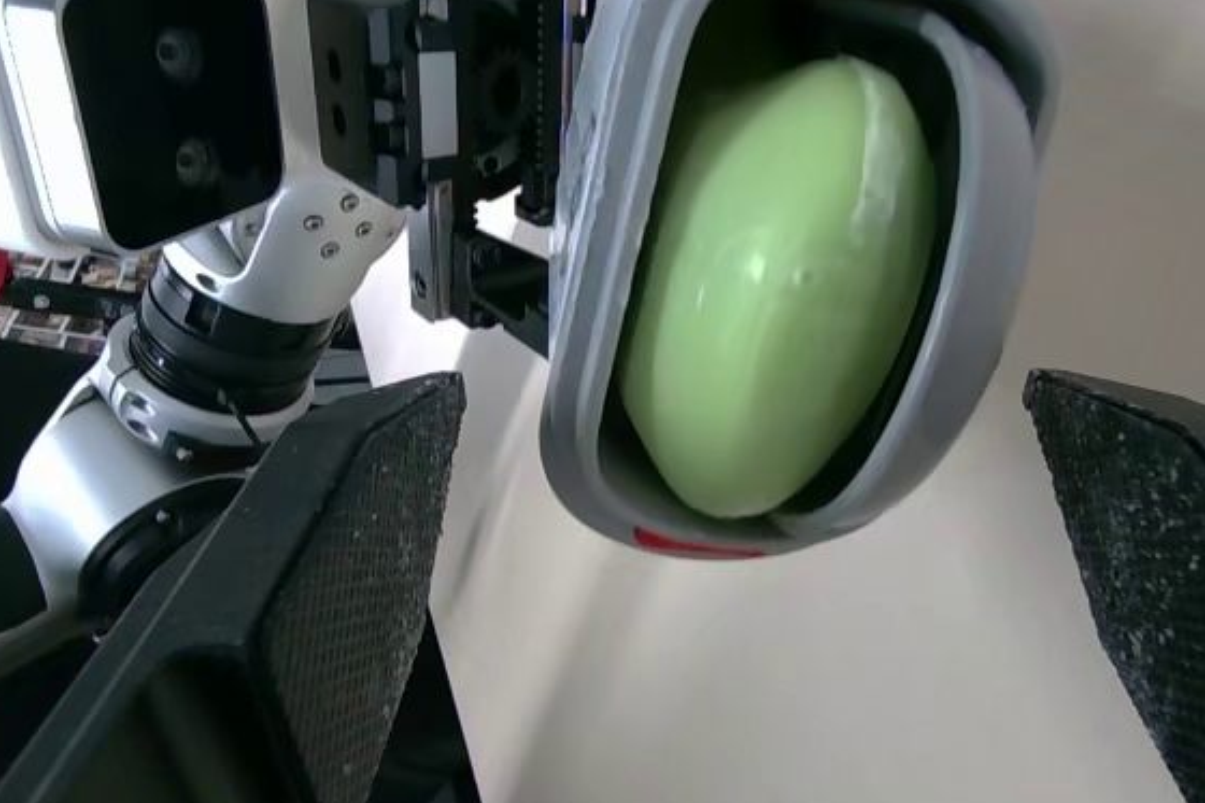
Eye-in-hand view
> Estimate the soap's real width, not how big it looks in the image. Give it in millimetres. Just the number.
25
> Give the depth of the soap relative to the camera. Give it in millimetres. Just the number.
70
> I'd like the real length of the soap, please. Give it in millimetres. Just the number.
46
